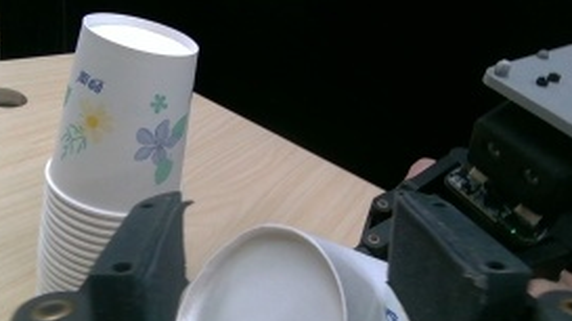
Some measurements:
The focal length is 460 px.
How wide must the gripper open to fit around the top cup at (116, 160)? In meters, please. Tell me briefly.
The top cup at (116, 160) has a width of 0.055 m.
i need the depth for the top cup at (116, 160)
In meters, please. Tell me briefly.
The z-distance from the camera to the top cup at (116, 160) is 0.209 m.
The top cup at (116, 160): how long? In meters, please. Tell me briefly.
At full length, the top cup at (116, 160) measures close to 0.096 m.
